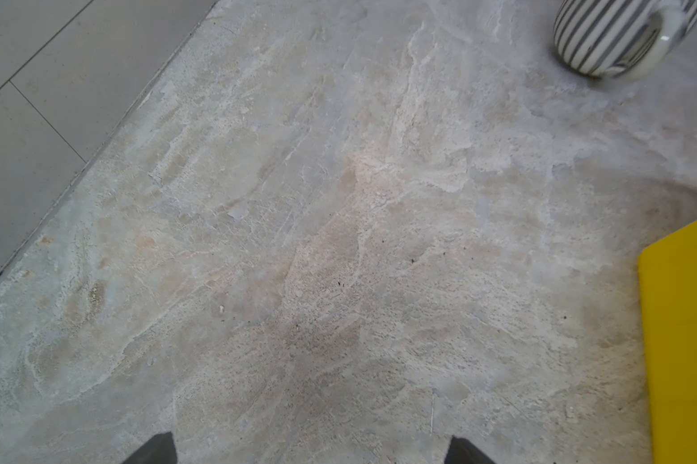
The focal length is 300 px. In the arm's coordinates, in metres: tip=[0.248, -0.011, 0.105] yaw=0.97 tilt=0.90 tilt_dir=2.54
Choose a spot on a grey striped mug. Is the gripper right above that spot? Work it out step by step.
Grey striped mug: at (618, 31)
Spot straight below the gripper: (313, 431)
Offset right in the picture ≈ 0.255 m
Offset up in the picture ≈ 0.278 m
Picture right, in the arm's axes = (cos(yaw), sin(yaw)) = (cos(0.97), sin(0.97)) = (0.565, 0.825)
Picture up, in the arm's axes = (-sin(yaw), cos(yaw)) = (-0.825, 0.565)
Move = offset right × picture right + offset up × picture up = 0.255 × (0.565, 0.825) + 0.278 × (-0.825, 0.565) = (-0.085, 0.367) m
Goal = tip + move = (0.248, -0.011) + (-0.085, 0.367) = (0.163, 0.356) m
Distance to move = √((-0.085)² + 0.367²) = 0.377 m
Lined up (within 0.02 m)? 0.377 ≥ 0.02, so no
